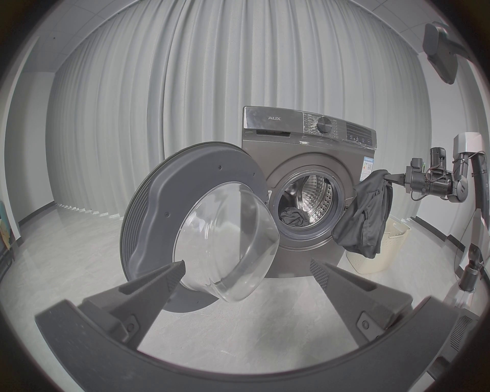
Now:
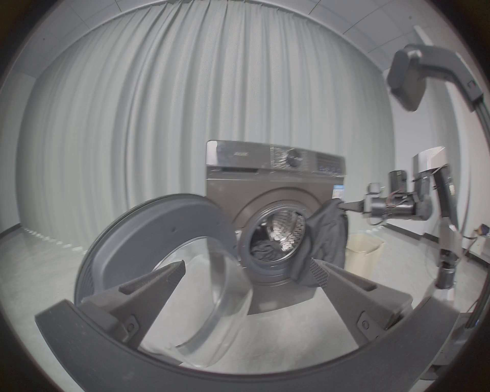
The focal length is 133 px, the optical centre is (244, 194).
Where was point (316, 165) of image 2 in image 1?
[346, 134]
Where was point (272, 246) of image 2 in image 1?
[300, 213]
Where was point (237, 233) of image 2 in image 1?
[269, 192]
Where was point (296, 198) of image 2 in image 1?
[326, 164]
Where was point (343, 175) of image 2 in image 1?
[373, 147]
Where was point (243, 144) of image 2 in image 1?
[276, 110]
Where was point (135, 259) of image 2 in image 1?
[187, 184]
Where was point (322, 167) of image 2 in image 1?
[352, 137]
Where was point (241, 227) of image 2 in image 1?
[272, 187]
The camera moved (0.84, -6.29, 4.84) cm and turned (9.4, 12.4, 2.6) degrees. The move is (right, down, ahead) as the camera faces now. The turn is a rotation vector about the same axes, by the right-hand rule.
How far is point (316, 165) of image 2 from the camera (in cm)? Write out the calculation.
Same point in image 1: (346, 134)
Lens distortion: too large to triangulate
Depth ≈ 47.0 cm
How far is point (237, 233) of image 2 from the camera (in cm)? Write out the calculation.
Same point in image 1: (269, 192)
Lens distortion: small
Corrected for the turn = (269, 192) rotated by (-9.4, -12.4, -2.6) degrees = (240, 213)
Parallax in y = 213 − 233 = -20 px
Pixels from centre = 213 − 194 = 19 px
Depth = (focal length × move down − pixels from centre × move ahead) / parallax = (133 × (-6.29) − 19 × 4.84) / (-20) = (-836.57 − 91.96) / (-20) = -928.53 / (-20) = 46.4 cm
